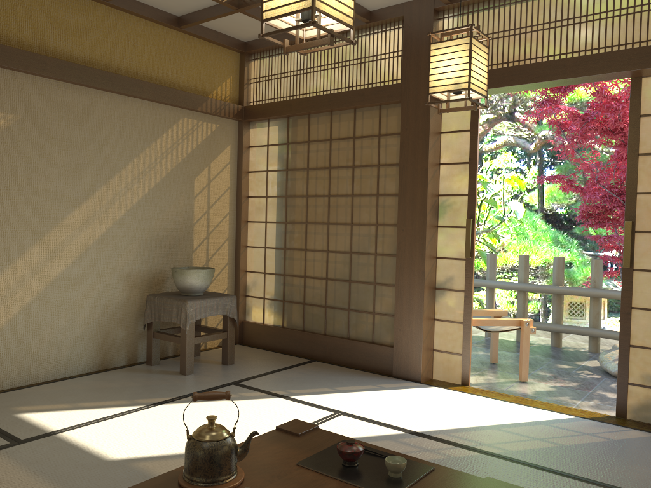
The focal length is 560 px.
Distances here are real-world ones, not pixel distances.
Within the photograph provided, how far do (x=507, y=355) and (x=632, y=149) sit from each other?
2.89 meters

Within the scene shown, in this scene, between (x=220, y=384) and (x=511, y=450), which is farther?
(x=220, y=384)

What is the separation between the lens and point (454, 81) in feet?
8.78

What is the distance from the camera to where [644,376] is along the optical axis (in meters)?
3.65

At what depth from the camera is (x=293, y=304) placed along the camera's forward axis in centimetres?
532

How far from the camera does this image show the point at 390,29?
4.65 metres

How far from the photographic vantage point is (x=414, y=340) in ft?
14.6

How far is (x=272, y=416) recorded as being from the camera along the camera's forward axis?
139 inches

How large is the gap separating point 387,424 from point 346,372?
1.23 m

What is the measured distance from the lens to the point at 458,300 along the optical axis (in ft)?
14.5

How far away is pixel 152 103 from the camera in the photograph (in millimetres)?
4820

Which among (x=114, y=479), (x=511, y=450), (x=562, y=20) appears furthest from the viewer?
(x=562, y=20)

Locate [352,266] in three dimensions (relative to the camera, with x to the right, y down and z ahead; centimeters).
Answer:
(24, 20, 491)

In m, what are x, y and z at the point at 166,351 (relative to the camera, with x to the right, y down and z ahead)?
(-1.42, 0.96, 5.05)

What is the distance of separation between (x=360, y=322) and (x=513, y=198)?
6.07 m

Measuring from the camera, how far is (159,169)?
4.90 m

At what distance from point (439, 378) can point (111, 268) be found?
9.18 ft

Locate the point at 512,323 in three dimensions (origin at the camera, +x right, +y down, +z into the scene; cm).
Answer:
(164, 69, 493)

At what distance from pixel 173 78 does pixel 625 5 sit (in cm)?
354

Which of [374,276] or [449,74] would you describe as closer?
[449,74]

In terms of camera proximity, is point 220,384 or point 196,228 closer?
point 220,384

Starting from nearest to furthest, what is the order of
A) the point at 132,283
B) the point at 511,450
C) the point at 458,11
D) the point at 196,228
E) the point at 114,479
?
the point at 114,479 < the point at 511,450 < the point at 458,11 < the point at 132,283 < the point at 196,228

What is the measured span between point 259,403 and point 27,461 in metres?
1.43
